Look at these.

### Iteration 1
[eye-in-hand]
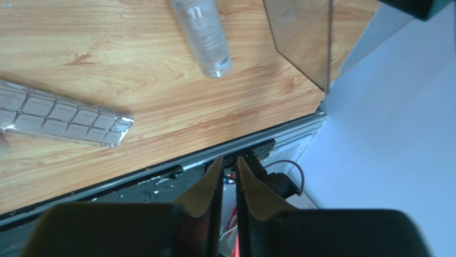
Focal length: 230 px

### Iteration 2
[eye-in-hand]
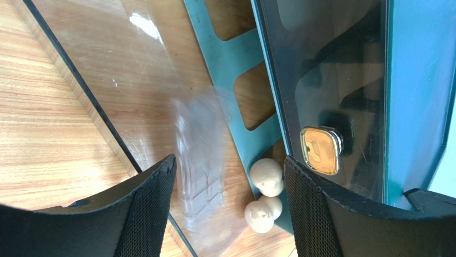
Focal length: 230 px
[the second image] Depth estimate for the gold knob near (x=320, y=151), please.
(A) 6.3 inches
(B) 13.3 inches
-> A
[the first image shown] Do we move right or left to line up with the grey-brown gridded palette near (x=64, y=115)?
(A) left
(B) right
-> A
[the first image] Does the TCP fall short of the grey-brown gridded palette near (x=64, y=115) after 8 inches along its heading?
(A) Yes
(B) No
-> B
